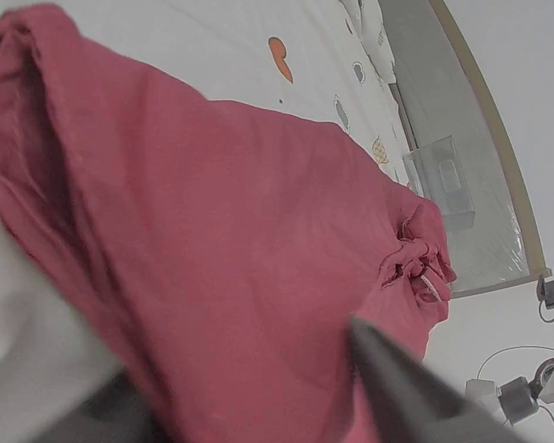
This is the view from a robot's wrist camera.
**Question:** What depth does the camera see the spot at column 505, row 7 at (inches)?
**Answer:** 41.1 in.

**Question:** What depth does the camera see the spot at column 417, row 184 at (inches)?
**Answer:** 30.9 in.

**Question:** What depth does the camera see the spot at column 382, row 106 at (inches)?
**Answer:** 29.0 in.

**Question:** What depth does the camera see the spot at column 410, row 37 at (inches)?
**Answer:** 45.7 in.

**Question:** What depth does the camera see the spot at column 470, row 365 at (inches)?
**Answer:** 41.8 in.

